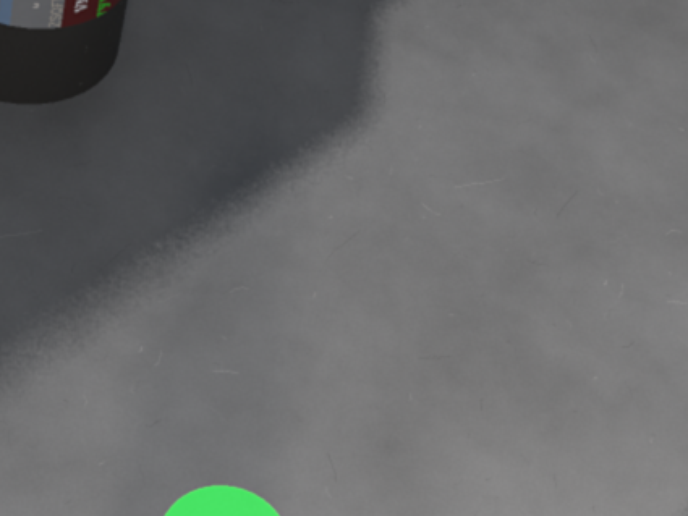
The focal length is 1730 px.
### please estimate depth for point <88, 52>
Approx. 65.1 centimetres.

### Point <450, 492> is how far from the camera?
Approx. 59.1 centimetres.

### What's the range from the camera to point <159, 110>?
Approx. 67.1 centimetres.

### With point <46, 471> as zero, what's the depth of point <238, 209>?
Approx. 8.6 centimetres.

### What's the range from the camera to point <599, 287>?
Approx. 66.5 centimetres.

